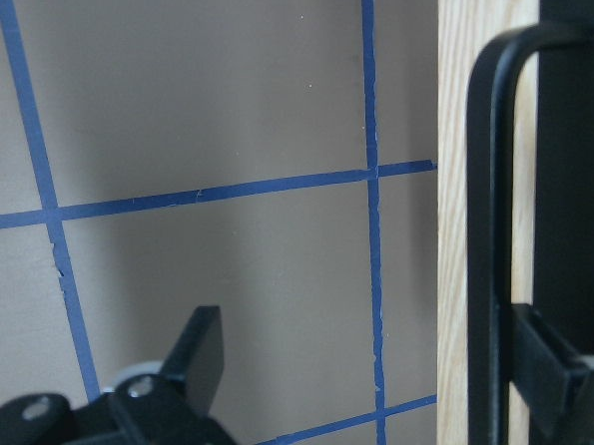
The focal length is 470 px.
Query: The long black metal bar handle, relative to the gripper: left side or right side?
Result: Right
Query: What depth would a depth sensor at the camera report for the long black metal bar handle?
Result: 0.123 m
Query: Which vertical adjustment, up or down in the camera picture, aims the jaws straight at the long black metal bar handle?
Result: Up
